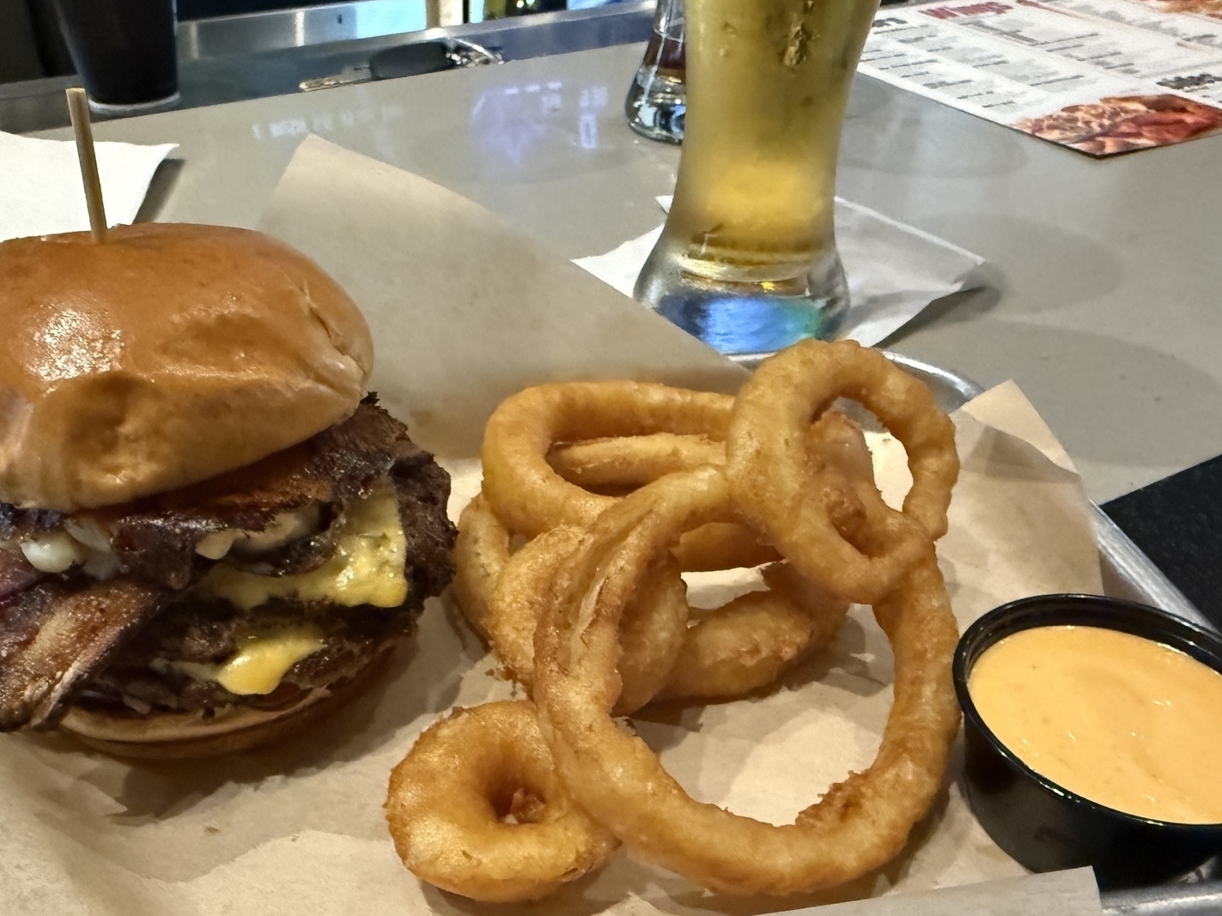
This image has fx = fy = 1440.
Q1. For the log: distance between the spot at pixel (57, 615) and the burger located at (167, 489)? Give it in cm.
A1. 3.6

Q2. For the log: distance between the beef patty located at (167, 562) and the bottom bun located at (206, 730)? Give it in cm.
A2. 4.2

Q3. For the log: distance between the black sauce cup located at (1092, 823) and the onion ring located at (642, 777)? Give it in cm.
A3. 9.0

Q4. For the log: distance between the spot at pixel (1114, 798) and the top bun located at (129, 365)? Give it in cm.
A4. 22.7

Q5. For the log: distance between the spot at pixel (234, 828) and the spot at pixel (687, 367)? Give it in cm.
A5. 18.2

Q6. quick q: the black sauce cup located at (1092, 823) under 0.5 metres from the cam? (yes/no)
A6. yes

